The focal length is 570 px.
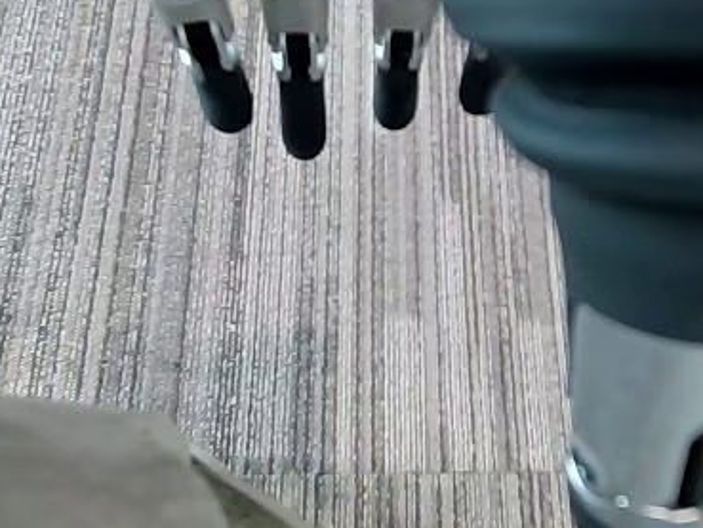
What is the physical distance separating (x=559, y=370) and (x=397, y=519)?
0.162m

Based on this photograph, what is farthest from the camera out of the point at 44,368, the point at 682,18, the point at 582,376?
the point at 44,368

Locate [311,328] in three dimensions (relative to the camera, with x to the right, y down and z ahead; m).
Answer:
(-0.027, 0.044, 0.395)

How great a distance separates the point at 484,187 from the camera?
465 mm

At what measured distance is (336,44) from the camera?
47.4 cm

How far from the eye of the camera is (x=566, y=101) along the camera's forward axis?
5.2 centimetres

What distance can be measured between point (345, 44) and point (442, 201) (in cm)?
15.7

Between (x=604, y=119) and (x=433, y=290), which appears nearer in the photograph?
(x=604, y=119)

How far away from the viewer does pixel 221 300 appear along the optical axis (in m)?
0.387

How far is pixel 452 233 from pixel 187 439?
0.784ft

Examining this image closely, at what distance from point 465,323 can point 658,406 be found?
1.204 ft

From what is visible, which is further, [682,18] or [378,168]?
[378,168]

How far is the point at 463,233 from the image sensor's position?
1.467 feet

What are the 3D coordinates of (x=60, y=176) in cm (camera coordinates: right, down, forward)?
(-19.4, -5.9, 38.5)

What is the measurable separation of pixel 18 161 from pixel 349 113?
0.237m

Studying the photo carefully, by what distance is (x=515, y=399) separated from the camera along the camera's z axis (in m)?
0.416

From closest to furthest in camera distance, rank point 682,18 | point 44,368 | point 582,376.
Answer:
point 682,18, point 582,376, point 44,368

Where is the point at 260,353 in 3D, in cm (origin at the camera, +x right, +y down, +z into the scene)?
(-6.0, 5.9, 38.2)

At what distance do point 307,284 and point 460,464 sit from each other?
16.0 cm

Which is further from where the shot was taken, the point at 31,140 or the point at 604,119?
the point at 31,140

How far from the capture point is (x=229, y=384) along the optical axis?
37.3cm

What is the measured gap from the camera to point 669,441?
0.209ft

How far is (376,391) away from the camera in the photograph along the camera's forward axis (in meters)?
0.393
